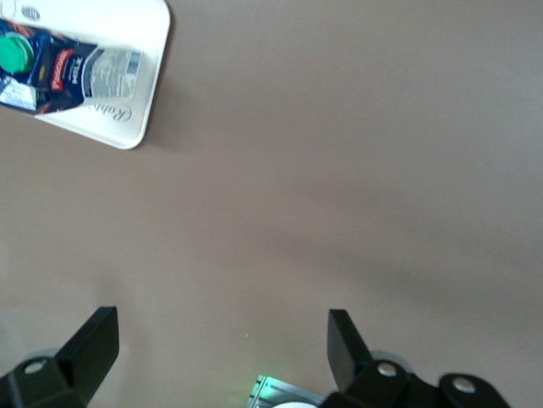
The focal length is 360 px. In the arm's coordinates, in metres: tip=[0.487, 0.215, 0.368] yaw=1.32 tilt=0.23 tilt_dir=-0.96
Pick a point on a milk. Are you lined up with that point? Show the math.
Milk: pixel (49, 67)
Going straight down, the gripper lands at: (278, 156)
Offset right in the image: about -0.210 m
Offset up in the image: about 0.120 m
Image right, in the arm's axes = (cos(yaw), sin(yaw)) = (cos(1.32), sin(1.32)) = (0.248, 0.969)
Image up, in the arm's axes = (-sin(yaw), cos(yaw)) = (-0.969, 0.248)
Move = offset right * image right + offset up * image up = -0.210 * (0.248, 0.969) + 0.120 * (-0.969, 0.248) = (-0.168, -0.174) m
New position = tip + move = (0.487, 0.215) + (-0.168, -0.174) = (0.319, 0.041) m
Length of the move = sqrt((-0.168)^2 + (-0.174)^2) = 0.242 m
Lined up (within 0.02 m)? 0.242 >= 0.02, so no
